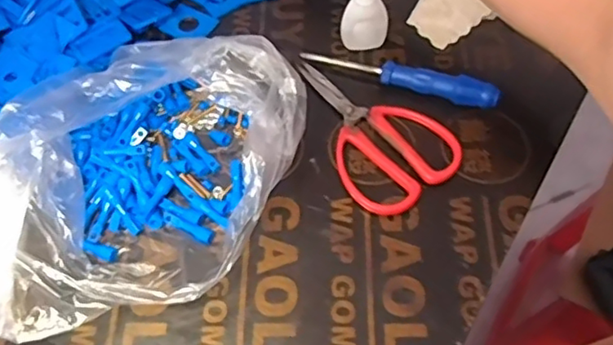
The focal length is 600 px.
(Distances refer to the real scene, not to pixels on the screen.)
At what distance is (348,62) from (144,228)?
7.85 inches

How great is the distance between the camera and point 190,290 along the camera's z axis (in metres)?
0.369

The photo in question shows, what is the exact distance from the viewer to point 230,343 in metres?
0.375

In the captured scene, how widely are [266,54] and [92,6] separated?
0.177 meters

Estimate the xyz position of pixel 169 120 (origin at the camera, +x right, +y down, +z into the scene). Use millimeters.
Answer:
(-103, -39, 454)

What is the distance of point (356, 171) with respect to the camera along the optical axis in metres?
0.432

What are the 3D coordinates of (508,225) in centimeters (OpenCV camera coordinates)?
(13.7, 3.6, 40.6)

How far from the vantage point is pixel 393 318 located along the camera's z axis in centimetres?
38.0

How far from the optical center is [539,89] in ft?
1.509

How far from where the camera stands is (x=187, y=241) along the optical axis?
1.330 feet

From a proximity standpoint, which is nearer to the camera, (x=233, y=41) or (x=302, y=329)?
(x=302, y=329)

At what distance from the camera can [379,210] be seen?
0.412 meters

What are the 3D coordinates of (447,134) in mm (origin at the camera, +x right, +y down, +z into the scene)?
(103, -28, 437)

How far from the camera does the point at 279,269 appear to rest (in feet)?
1.307

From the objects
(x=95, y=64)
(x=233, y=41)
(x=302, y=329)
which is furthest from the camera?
(x=95, y=64)

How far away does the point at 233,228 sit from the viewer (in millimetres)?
379

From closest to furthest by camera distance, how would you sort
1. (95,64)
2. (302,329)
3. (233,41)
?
(302,329) < (233,41) < (95,64)

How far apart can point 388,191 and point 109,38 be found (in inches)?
10.05

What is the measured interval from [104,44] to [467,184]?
0.995 ft

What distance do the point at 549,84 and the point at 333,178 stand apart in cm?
18.4

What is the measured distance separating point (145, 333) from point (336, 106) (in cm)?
21.1

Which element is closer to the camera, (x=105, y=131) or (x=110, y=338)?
(x=110, y=338)
